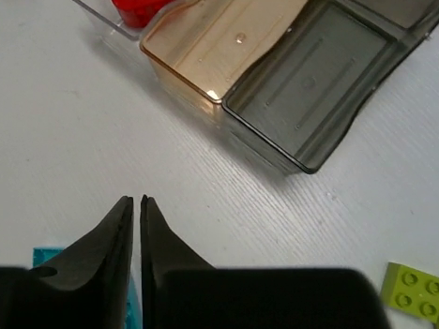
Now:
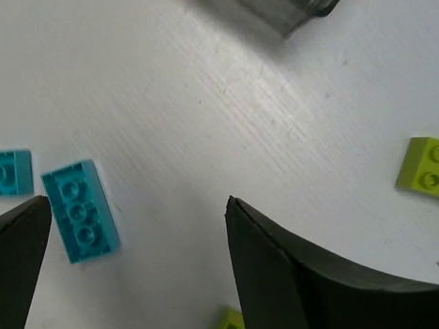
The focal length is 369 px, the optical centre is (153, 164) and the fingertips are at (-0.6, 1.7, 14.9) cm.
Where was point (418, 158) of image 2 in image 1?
[394, 280]
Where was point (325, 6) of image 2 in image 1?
[314, 166]
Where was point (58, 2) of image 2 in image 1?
[112, 133]
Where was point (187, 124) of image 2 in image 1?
[207, 237]
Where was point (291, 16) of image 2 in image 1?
[289, 166]
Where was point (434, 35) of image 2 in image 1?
[401, 183]
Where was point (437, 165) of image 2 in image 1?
[408, 288]
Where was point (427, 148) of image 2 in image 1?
[400, 273]
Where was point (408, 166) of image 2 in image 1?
[387, 286]
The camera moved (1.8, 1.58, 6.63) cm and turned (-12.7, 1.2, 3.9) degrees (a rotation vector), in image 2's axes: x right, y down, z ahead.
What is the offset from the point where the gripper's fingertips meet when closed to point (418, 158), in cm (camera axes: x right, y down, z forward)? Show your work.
Same point in image 1: (394, 280)
Lens distortion: small
Corrected for the turn = (394, 280) rotated by (12.7, -1.2, -3.9) degrees = (379, 179)
Shift in x = 379 - 418 = -39 px
Pixels from centre = 379 - 153 = 226 px
Depth = (focal length × move right - pixels from centre × move ahead) / shift = (369 × 1.8 - 226 × 6.63) / (-39) = (664.2 - 1498.38) / (-39) = -834.18 / (-39) = 21.4 cm
Right of the camera ≈ 15.7 cm
Down from the camera ≈ -0.4 cm
Offset = (right, down, depth) - fingertips = (15.7, -0.4, 21.4) - (-0.6, 1.7, 14.9) = (16.3, -2.1, 6.5) cm
Between the fingers? no
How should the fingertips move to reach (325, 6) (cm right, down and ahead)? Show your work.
Same point in image 1: (314, 166)
Lens distortion: small
Corrected for the turn = (314, 166) rotated by (12.7, -1.2, -3.9) degrees = (306, 72)
Shift in y = 72 - 6 = 66 px
Pixels from centre = 72 - 164 = -92 px
Depth = (focal length × move down - pixels from centre × move ahead) / shift = (369 × 1.58 - (-92) × 6.63) / 66 = (583.02 - (-609.96)) / 66 = 1192.98 / 66 = 18.1 cm
Right of the camera ≈ 8.5 cm
Down from the camera ≈ -7.9 cm
Offset = (right, down, depth) - fingertips = (8.5, -7.9, 18.1) - (-0.6, 1.7, 14.9) = (9.1, -9.6, 3.2) cm
Between the fingers? no
